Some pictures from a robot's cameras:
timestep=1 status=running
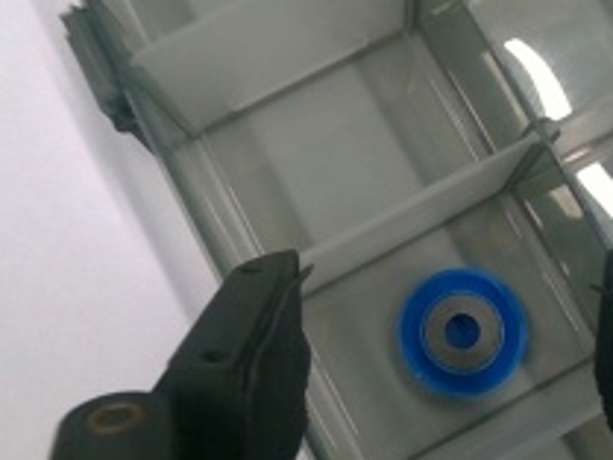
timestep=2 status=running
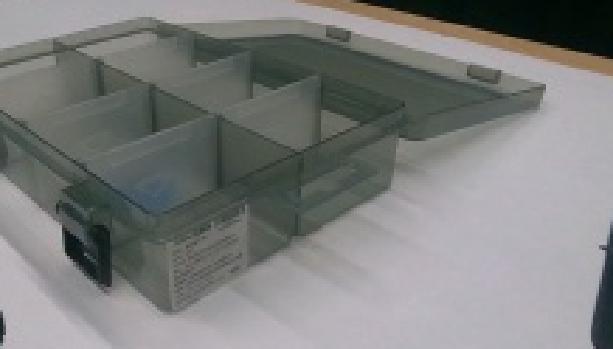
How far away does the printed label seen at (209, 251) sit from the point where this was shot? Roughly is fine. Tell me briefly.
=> Estimated at 8 inches.
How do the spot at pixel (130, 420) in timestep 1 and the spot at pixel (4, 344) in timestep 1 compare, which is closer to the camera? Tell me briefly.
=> I'd say the spot at pixel (130, 420) in timestep 1.
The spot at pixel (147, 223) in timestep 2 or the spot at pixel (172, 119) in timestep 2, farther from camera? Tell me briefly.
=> The spot at pixel (172, 119) in timestep 2 is farther.
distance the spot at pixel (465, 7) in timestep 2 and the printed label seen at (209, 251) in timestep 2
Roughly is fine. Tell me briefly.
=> Around 60 inches.
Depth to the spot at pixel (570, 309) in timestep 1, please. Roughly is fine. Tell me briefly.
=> It's 6 inches away.
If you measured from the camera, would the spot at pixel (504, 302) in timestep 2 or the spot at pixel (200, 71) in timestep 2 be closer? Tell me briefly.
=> The spot at pixel (504, 302) in timestep 2, I think.
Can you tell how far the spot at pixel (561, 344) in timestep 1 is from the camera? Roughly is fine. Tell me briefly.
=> Maybe 6 inches.
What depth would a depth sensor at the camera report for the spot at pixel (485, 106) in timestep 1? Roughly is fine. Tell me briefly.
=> Maybe 6 inches.
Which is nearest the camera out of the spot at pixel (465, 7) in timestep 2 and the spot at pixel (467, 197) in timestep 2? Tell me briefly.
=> Going with the spot at pixel (467, 197) in timestep 2.
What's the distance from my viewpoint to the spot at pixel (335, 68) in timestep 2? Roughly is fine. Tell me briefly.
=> The depth is 16 inches.
